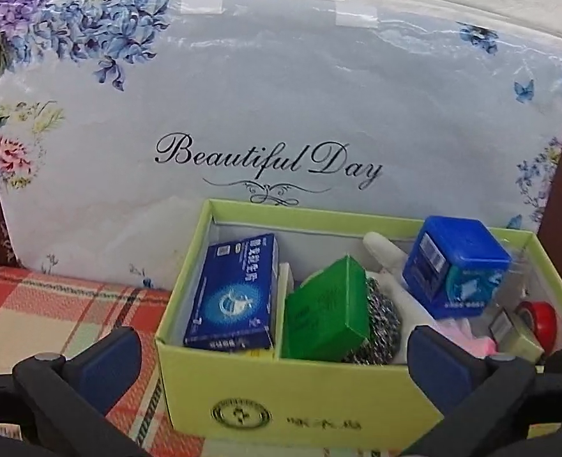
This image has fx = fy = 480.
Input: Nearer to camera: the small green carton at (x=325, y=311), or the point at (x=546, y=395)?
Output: point at (x=546, y=395)
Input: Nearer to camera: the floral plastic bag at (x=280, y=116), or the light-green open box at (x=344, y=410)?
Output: light-green open box
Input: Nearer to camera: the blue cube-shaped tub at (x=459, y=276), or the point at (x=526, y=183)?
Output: blue cube-shaped tub at (x=459, y=276)
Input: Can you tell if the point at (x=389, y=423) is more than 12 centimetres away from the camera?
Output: Yes
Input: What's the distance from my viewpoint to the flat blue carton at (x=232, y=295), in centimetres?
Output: 32.3
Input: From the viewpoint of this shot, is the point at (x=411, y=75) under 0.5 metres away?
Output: Yes
